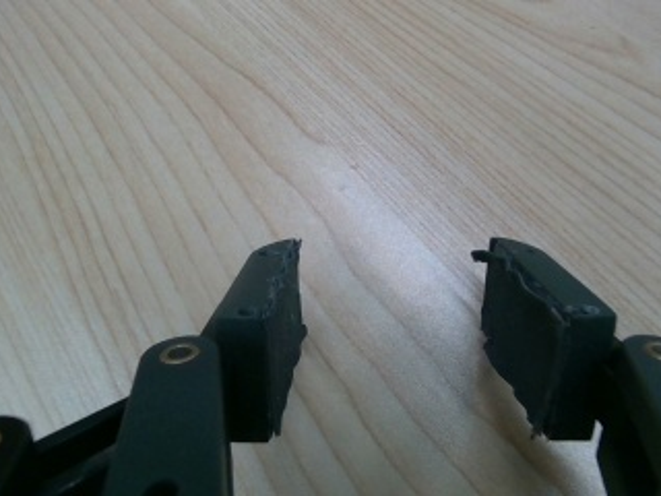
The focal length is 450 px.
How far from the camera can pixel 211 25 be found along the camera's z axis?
0.17 m

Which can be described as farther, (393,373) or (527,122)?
(527,122)

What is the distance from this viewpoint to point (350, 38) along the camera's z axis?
0.513ft

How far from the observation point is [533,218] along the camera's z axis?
0.12 metres

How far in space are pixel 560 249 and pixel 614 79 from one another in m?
0.06

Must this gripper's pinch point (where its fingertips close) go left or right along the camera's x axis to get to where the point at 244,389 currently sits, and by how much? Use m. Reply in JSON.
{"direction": "left", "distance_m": 0.028}

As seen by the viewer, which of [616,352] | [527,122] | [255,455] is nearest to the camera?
[616,352]

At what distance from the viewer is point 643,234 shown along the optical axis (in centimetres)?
11.1

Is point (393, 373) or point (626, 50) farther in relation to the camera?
point (626, 50)

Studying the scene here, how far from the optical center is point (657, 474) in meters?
0.05

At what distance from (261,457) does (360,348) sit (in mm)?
34

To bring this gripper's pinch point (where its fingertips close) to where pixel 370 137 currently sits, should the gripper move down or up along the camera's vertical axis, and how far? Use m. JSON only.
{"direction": "up", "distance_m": 0.040}

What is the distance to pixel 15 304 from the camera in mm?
131

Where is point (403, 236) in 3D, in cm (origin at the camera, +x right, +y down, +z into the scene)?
(2.0, -0.3, 12.1)

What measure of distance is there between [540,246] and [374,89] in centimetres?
7.2

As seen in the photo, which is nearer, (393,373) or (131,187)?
(393,373)

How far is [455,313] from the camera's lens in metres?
0.11

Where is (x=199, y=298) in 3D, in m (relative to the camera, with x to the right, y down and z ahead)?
(-0.035, 0.014, 0.123)

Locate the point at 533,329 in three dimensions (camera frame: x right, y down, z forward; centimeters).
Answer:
(3.3, 1.3, 7.1)

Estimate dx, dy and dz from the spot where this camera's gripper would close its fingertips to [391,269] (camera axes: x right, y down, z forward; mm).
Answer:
(1, -1, 6)

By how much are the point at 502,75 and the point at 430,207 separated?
54 mm

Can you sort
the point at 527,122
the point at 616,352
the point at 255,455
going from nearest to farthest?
the point at 616,352, the point at 255,455, the point at 527,122

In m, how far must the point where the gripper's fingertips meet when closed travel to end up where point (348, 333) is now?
0.02

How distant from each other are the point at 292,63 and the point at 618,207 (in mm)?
112

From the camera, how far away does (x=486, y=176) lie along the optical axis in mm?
125

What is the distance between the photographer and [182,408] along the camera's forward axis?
0.183ft

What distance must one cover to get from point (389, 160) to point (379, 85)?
30mm
